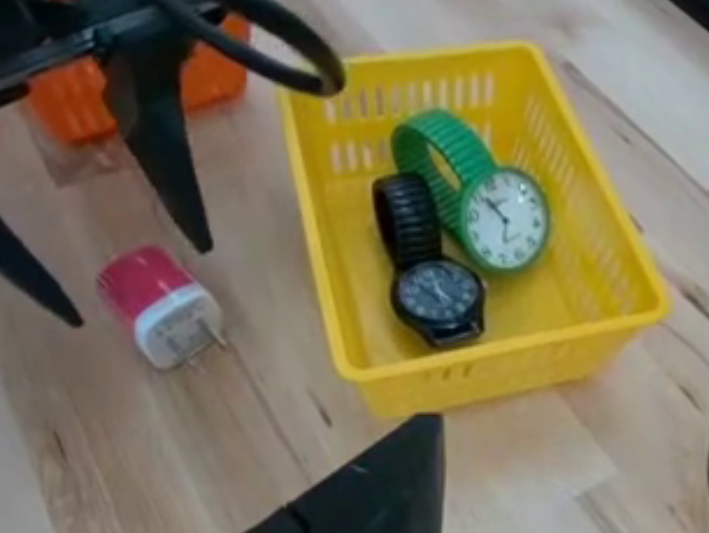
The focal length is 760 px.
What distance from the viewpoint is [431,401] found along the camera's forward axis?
270mm

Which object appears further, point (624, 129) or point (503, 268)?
point (624, 129)

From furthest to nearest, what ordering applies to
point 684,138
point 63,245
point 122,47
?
point 684,138 → point 63,245 → point 122,47

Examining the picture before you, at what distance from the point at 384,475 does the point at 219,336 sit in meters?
0.233

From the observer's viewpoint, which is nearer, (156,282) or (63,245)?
(156,282)

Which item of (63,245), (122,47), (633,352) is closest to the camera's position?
(122,47)

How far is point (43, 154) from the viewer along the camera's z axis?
0.381 metres

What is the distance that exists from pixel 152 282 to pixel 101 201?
0.086m

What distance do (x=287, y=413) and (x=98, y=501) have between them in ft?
0.221

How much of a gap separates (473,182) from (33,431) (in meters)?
0.184

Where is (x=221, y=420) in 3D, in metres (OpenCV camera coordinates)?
(-0.047, 0.056, 0.288)

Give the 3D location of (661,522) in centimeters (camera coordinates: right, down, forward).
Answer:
(10.8, 9.1, 24.8)

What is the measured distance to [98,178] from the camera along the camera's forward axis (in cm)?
36.9

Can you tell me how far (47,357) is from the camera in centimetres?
31.0

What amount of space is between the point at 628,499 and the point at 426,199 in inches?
5.54

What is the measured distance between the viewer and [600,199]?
276 millimetres

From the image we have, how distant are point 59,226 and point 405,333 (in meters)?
0.156

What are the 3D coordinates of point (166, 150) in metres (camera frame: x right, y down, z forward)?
(-0.064, -0.040, 0.288)

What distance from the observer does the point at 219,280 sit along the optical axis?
0.329m

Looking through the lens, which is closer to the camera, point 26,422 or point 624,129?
point 26,422

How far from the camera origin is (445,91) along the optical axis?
33.6 cm

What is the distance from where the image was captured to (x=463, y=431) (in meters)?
0.277

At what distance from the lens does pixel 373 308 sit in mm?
315
